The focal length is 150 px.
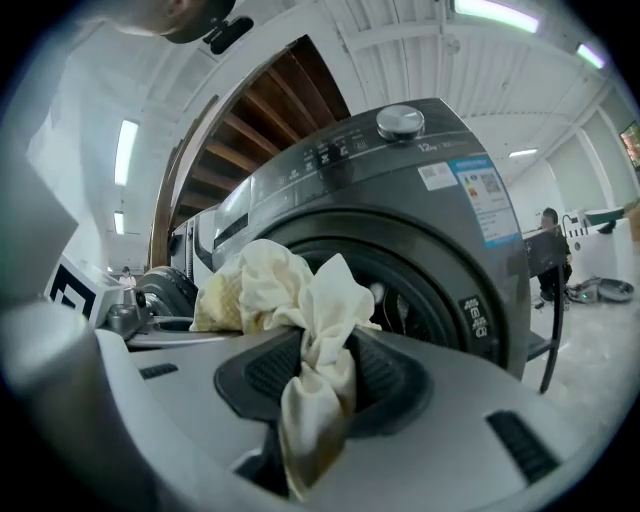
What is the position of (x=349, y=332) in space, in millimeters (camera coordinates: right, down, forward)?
(17, 54, 95)

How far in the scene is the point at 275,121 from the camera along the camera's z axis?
110.8 cm

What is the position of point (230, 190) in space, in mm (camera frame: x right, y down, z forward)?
(-957, -643, 1323)

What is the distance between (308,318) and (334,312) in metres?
0.02

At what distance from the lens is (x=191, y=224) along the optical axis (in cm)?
61.7

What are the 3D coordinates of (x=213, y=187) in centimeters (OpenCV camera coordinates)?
(-107.2, -63.9, 119.3)

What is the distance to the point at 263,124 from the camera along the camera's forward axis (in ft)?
3.63

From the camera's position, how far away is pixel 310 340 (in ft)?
0.32

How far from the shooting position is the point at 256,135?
3.757 ft

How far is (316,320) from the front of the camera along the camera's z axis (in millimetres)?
99

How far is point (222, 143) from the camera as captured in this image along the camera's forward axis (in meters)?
1.02

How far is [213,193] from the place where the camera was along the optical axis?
1.28 metres

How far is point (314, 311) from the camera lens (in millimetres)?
100
